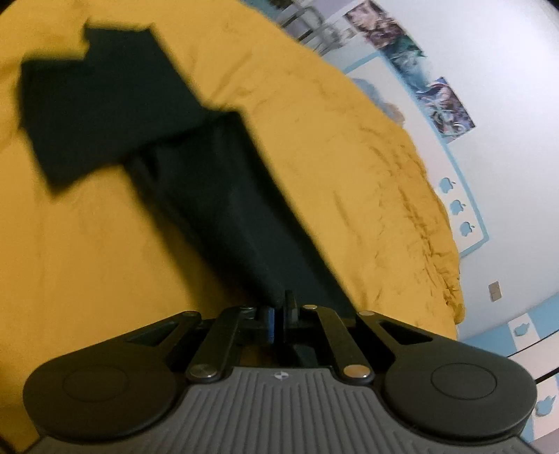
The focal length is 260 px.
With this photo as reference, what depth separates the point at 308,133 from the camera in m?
0.517

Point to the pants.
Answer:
(196,168)

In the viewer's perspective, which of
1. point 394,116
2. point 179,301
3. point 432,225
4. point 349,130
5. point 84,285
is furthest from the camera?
point 394,116

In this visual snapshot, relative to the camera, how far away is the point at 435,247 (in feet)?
3.638

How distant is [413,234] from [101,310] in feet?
3.423

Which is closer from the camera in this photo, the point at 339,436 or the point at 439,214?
the point at 339,436

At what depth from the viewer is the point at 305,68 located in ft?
2.322

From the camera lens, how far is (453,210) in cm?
149.5

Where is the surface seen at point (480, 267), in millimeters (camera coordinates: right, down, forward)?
(1508, 263, 1533)

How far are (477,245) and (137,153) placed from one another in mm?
2021

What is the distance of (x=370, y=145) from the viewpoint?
1011mm

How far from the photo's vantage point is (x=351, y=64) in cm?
155.6

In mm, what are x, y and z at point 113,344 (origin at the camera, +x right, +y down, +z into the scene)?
(-51, 34, 61)

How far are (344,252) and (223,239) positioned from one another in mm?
256

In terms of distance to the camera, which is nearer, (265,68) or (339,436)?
(339,436)

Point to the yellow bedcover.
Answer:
(349,150)

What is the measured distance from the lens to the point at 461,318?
3.613 feet

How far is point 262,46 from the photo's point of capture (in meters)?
0.508

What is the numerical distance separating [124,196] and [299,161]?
30.8 centimetres
